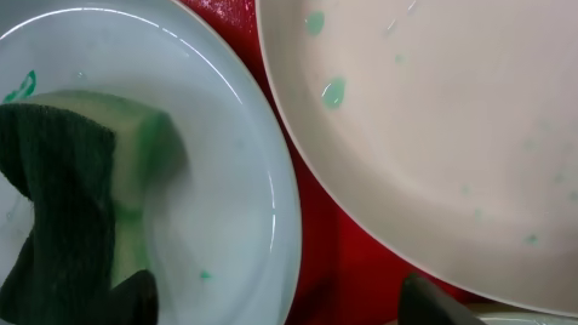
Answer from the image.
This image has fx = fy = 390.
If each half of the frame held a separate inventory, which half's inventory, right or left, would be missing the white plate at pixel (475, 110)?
left
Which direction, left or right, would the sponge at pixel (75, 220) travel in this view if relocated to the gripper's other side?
right
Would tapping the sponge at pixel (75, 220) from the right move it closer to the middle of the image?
no
